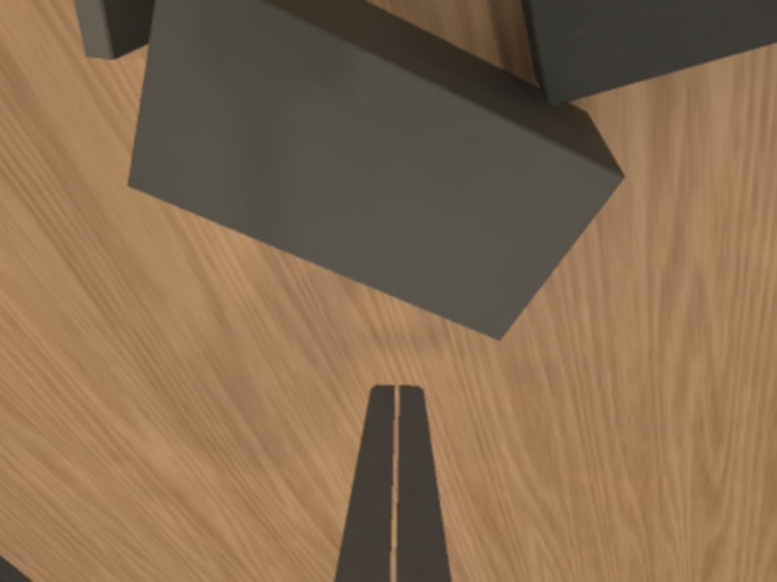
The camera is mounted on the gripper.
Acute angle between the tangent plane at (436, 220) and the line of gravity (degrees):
90°
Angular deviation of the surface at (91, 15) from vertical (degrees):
90°
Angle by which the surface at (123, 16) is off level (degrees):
90°
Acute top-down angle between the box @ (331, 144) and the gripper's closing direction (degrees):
23°
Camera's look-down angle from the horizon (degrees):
54°
